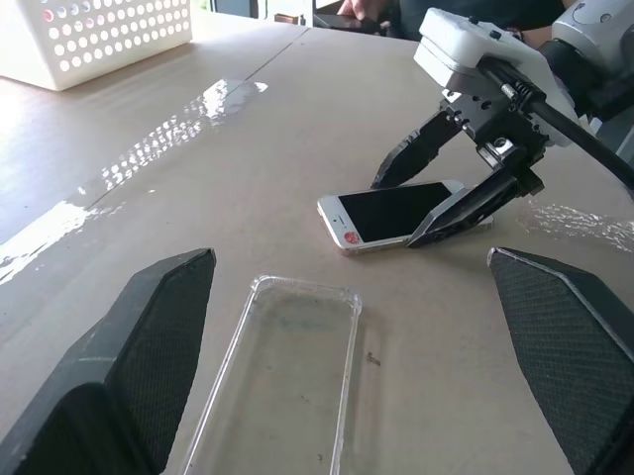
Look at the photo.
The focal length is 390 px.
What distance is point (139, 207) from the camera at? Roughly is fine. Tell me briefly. Depth: 11 inches.
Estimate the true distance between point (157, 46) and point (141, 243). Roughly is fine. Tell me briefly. Around 14 inches, point to point.
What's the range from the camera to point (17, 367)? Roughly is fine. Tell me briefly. Roughly 7 inches.
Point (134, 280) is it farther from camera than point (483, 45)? Nope
